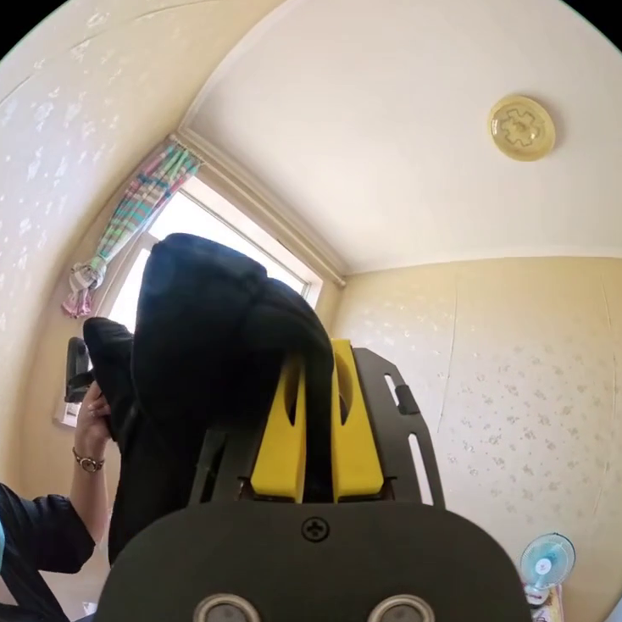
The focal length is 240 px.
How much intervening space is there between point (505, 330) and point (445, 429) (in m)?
0.953

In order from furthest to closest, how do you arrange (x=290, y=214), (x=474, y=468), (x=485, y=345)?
1. (x=290, y=214)
2. (x=485, y=345)
3. (x=474, y=468)

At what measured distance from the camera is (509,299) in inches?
63.55

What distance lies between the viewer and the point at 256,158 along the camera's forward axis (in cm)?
195.3

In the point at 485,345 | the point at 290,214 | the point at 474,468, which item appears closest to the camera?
the point at 474,468

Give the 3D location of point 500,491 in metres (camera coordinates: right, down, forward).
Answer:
(1.351, 1.200, 1.009)

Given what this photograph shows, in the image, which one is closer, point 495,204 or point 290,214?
point 495,204

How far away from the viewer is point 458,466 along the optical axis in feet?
4.280

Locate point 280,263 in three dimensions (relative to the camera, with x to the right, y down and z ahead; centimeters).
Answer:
(-35.2, -54.1, 269.3)

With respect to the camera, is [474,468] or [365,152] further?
[365,152]

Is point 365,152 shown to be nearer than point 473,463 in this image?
No

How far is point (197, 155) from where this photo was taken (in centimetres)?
172.9

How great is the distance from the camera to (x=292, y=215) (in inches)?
95.86

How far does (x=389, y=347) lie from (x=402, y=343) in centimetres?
14.0

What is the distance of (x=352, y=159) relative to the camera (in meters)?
1.720

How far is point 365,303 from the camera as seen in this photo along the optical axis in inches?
104.31

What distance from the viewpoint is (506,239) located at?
1.651m

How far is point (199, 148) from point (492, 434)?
10.979ft

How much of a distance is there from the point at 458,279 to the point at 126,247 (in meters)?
2.846

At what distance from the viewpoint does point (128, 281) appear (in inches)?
60.51

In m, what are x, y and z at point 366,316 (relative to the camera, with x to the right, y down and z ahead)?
(0.607, 0.053, 2.555)

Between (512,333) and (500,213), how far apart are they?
983mm

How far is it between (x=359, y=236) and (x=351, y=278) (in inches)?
25.54
